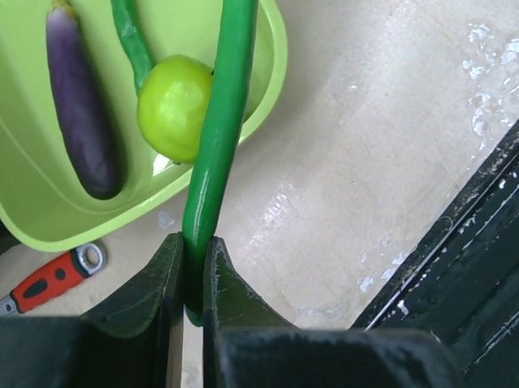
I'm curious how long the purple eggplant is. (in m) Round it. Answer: It measures roughly 0.18m.
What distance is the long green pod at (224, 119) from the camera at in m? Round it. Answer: Close to 0.13m.
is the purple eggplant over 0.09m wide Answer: no
